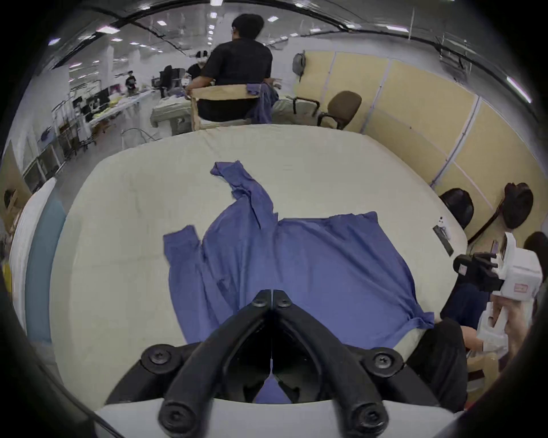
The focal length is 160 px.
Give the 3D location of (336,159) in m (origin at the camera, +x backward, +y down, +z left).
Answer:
(-0.679, -0.280, -0.287)

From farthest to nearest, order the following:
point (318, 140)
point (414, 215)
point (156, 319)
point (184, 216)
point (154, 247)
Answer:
1. point (318, 140)
2. point (414, 215)
3. point (184, 216)
4. point (154, 247)
5. point (156, 319)

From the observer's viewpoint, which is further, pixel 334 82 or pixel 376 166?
pixel 334 82

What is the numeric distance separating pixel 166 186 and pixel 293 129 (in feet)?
2.42

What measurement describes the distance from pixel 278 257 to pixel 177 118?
6.317ft

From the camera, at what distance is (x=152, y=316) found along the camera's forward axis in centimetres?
22.3

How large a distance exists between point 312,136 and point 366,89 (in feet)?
4.50

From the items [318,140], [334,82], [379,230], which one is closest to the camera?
[379,230]

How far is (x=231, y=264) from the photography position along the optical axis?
31.1 centimetres

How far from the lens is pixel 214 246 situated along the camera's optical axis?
325 mm

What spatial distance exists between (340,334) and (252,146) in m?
0.70

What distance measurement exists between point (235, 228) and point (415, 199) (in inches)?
33.32

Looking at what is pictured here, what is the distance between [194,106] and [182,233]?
3.379ft

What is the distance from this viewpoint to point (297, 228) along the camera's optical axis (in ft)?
1.29

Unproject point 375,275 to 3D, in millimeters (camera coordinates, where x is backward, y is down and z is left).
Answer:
(-333, 135, -248)

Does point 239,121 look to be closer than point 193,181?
No

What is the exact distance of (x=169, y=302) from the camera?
9.86 inches

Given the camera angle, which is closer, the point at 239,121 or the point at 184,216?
the point at 184,216

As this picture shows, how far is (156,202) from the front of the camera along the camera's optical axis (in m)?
0.39

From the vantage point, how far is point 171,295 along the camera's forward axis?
0.26m

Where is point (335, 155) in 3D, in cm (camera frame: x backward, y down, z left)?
(-70.5, -31.1, -29.4)

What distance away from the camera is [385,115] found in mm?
1169

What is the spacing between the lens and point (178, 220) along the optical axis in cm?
37.0
